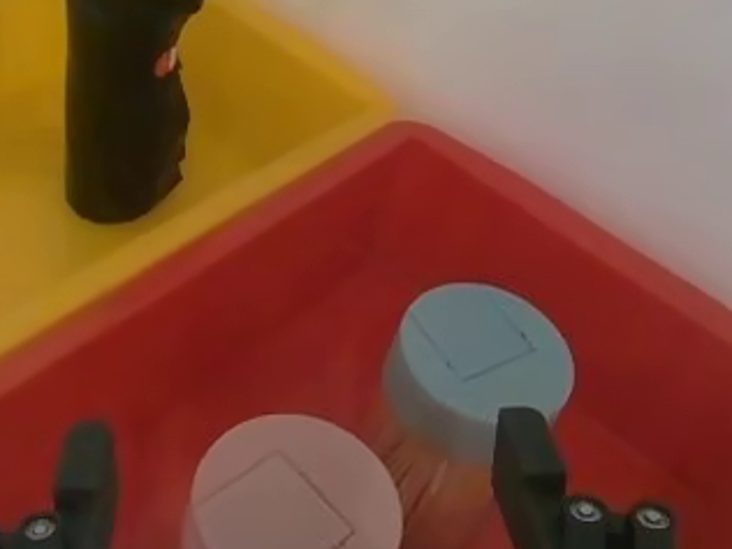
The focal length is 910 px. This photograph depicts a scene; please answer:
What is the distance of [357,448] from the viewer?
0.226m

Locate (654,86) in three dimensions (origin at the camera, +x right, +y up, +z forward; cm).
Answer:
(10.2, 6.7, 33.4)

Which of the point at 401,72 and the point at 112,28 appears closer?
the point at 112,28

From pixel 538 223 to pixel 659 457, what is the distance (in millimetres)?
96

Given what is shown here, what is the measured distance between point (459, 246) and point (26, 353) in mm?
178

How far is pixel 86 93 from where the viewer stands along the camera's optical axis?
0.327m

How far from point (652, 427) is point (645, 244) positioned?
70 mm

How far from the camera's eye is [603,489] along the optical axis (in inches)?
13.40

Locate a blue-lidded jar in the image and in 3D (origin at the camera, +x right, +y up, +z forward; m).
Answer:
(478, 362), at (0.030, -0.024, 0.257)

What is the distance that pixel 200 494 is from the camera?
20.7cm

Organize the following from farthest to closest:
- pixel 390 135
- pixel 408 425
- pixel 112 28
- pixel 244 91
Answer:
1. pixel 244 91
2. pixel 390 135
3. pixel 112 28
4. pixel 408 425

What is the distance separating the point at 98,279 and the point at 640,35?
205 millimetres

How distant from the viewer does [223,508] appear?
206 mm

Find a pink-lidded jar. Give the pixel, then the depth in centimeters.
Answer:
(276,517), 20.8 centimeters

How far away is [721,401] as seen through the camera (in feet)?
1.060

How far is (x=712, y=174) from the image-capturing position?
336 mm

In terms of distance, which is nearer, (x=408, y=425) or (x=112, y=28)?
(x=408, y=425)

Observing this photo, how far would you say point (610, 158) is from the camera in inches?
14.03

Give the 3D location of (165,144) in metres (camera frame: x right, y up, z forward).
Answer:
(-0.080, 0.052, 0.354)
